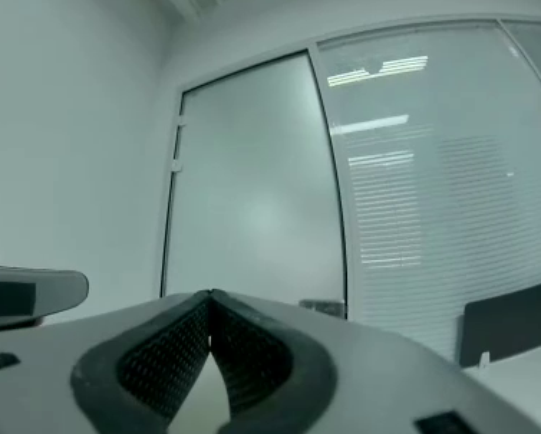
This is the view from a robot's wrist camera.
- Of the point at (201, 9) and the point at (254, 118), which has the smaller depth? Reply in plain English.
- Should be the point at (254, 118).
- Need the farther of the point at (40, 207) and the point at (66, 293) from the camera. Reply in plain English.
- It's the point at (40, 207).
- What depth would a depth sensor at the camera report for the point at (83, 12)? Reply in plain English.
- Around 26.1 in.
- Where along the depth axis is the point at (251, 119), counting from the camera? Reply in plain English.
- I'd say 44.0 in.
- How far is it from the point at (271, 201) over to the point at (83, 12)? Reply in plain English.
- I'd say 66.9 in.
